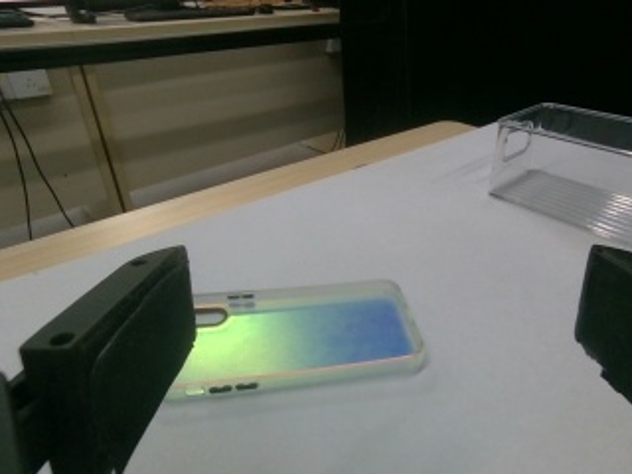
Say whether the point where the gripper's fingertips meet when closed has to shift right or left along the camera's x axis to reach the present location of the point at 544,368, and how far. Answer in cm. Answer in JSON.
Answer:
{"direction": "right", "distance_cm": 10.9}

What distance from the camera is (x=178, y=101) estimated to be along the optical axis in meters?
1.467

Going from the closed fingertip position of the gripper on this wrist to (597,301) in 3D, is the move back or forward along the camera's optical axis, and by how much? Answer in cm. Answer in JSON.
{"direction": "back", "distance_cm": 2.8}

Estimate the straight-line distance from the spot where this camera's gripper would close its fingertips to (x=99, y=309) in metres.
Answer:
0.067

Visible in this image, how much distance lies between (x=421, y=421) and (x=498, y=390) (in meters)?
0.047

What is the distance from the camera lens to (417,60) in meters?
1.274

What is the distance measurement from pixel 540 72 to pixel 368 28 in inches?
21.51

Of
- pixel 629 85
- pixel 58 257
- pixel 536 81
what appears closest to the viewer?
pixel 58 257

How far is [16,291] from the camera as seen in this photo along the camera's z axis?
0.304 meters

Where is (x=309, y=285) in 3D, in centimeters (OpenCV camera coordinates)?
(-0.4, 3.4, 30.0)

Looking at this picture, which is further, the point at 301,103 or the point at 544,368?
the point at 301,103

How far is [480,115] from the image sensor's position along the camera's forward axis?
3.757 feet

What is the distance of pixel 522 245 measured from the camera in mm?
332

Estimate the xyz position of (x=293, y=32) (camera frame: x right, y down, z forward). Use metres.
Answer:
(-0.062, -0.577, 1.214)

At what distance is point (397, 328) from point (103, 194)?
4.549 feet

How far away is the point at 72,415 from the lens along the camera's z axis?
2.39 inches

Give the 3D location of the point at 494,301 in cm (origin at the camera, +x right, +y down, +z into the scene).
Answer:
(11.8, 4.3, 27.7)

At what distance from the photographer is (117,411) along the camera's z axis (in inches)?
2.64

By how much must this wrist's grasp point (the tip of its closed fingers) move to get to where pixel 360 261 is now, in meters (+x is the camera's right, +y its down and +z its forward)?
(0.018, 0.011, 0.210)

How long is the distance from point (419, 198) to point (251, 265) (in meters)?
0.180

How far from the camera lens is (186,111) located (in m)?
1.499

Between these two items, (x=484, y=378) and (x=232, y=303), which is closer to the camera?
(x=484, y=378)

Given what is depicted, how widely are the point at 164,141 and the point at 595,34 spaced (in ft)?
4.156

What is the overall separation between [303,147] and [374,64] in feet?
2.084

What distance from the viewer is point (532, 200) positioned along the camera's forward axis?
37.7 centimetres

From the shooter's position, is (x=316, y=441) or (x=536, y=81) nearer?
(x=316, y=441)

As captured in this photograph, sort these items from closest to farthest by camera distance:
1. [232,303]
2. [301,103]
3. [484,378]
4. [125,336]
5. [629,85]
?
[125,336], [484,378], [232,303], [629,85], [301,103]
